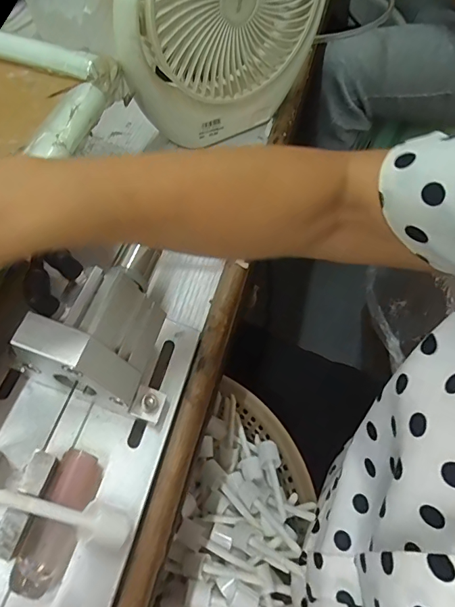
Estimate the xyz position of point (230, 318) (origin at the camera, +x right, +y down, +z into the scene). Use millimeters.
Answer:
(1, 11, 335)

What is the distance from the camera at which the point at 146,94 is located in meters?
0.352

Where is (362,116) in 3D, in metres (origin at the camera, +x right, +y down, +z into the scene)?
(0.226, -0.318, 0.700)

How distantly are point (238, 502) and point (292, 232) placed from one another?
288 millimetres

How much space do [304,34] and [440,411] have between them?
0.359 m

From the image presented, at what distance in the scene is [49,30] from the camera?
415 mm

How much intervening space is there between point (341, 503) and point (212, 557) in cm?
17.1

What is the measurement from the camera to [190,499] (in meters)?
0.430

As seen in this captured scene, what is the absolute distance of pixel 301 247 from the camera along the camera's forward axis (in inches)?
10.28

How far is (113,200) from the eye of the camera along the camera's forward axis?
18.2cm

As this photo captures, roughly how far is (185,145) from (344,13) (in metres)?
0.845

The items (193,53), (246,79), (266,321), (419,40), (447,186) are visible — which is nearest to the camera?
(447,186)

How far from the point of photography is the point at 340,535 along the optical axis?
29.0 centimetres

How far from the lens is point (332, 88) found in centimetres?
66.2

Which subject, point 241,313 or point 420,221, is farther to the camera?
point 241,313

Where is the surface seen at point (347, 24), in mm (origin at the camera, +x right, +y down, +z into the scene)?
(292, -687, 997)

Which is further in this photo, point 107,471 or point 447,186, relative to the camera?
point 107,471

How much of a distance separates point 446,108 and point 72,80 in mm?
644

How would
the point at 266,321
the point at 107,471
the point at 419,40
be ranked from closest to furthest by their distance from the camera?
the point at 107,471
the point at 419,40
the point at 266,321

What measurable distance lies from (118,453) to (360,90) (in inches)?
25.57

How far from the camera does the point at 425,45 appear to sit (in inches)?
24.74

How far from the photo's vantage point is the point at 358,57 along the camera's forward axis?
0.635m

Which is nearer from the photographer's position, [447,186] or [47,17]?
[447,186]
